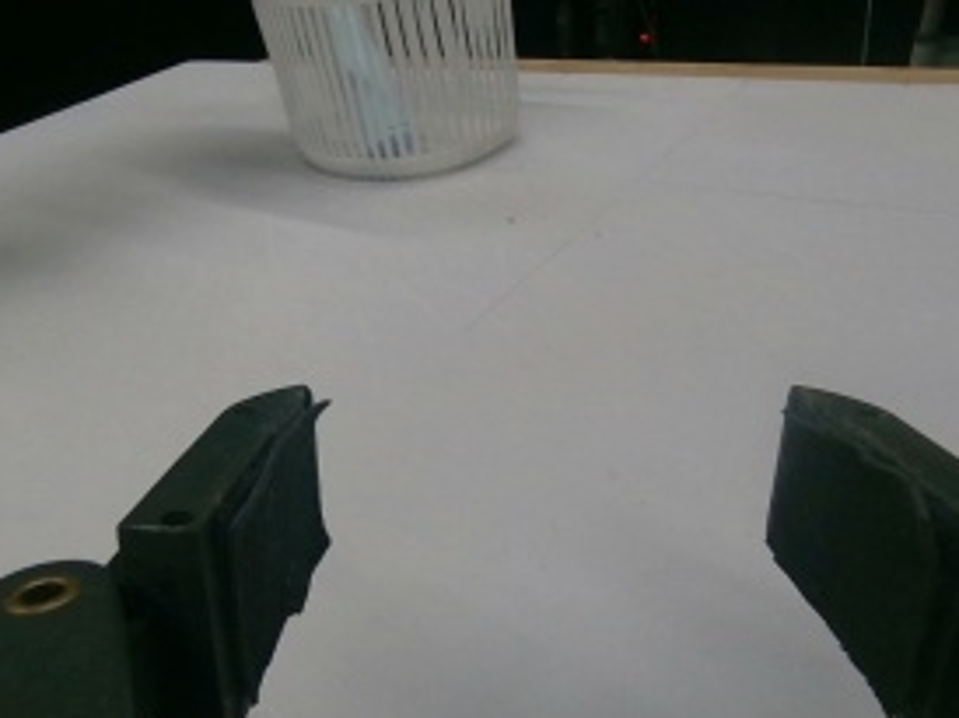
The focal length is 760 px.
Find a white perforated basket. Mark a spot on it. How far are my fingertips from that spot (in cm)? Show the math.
Where the fingertips would meet: pixel (545, 464), depth ~ 11.2 cm
White perforated basket: pixel (397, 68), depth ~ 33.4 cm
Ahead = object depth - fingertip depth = 33.4 - 11.2 = 22.2 cm
Right of the fingertips ~ -4.8 cm
Down from the fingertips ~ -16.1 cm
Straight-line distance = sqrt(ahead**2 + right**2 + down**2) = sqrt(22.2**2 + (-4.8)**2 + (-16.1)**2) = 27.8 cm
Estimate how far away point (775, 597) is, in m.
0.159
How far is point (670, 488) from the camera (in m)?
0.187
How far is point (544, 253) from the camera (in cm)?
29.3
